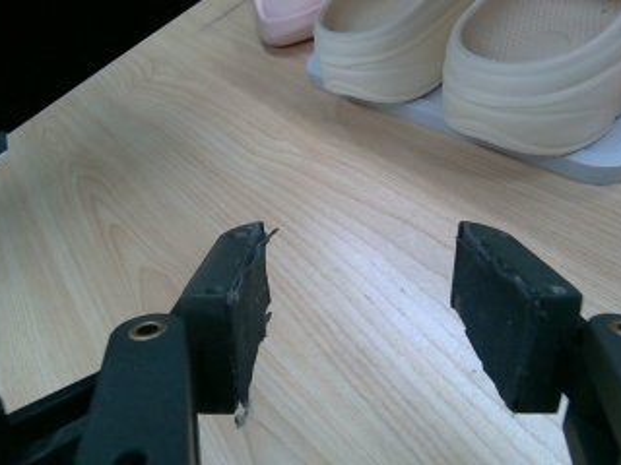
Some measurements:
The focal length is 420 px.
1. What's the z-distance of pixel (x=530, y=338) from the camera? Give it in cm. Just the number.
7.1
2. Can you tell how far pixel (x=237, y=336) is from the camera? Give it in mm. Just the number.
74
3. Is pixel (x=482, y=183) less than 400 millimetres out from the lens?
yes
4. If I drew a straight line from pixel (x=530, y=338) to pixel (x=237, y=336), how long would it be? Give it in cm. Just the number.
5.1
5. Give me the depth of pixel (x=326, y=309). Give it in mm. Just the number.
213
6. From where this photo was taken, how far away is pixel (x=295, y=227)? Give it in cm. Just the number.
25.2
